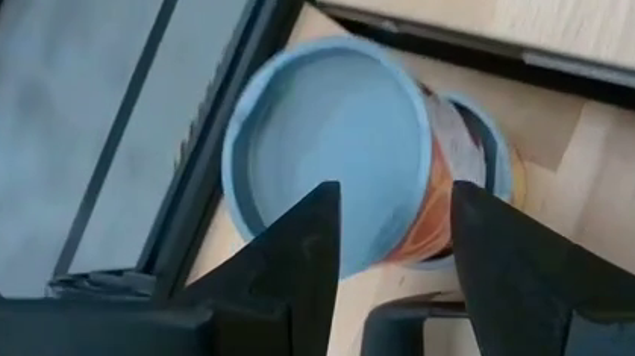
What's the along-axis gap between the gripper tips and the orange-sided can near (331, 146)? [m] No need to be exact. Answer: 0.02
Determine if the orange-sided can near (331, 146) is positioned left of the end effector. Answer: yes
